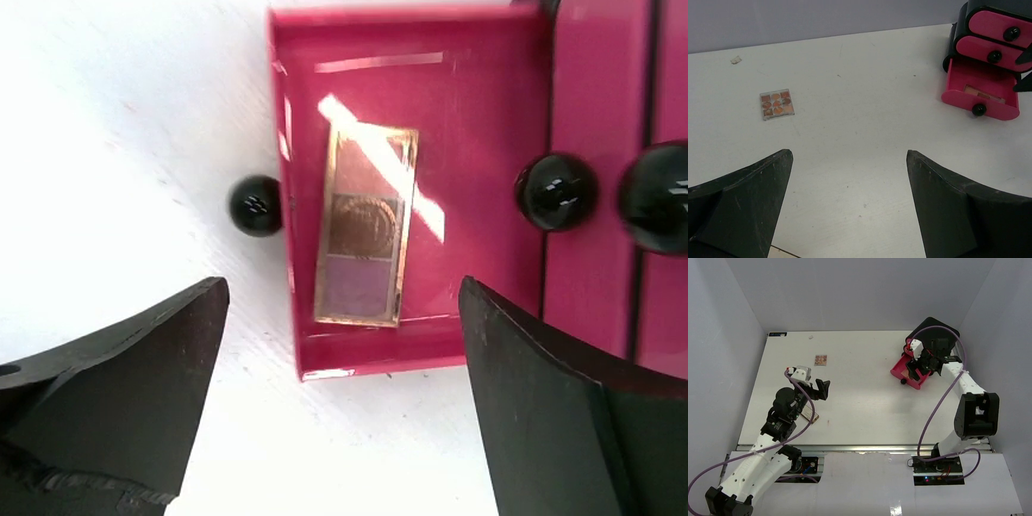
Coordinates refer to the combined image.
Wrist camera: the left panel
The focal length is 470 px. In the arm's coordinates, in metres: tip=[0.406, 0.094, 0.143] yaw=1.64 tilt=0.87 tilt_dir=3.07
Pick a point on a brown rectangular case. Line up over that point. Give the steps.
Brown rectangular case: pixel (364, 224)
Where the gripper would land: (320, 263)
Gap right in the image ~ 0.026 m
Gap up in the image ~ 0.021 m
Image right, in the arm's axes = (cos(yaw), sin(yaw)) = (cos(1.64), sin(1.64)) = (-0.069, 0.998)
Image up, in the arm's axes = (-sin(yaw), cos(yaw)) = (-0.998, -0.069)
Move = gap right * image right + gap up * image up = 0.026 * (-0.069, 0.998) + 0.021 * (-0.998, -0.069) = (-0.023, 0.024) m
New position = tip + move = (0.406, 0.094) + (-0.023, 0.024) = (0.383, 0.118) m
Length of the move = sqrt((-0.023)**2 + 0.024**2) = 0.033 m
Already lined up (within 0.02 m)? 0.033 >= 0.02, so no
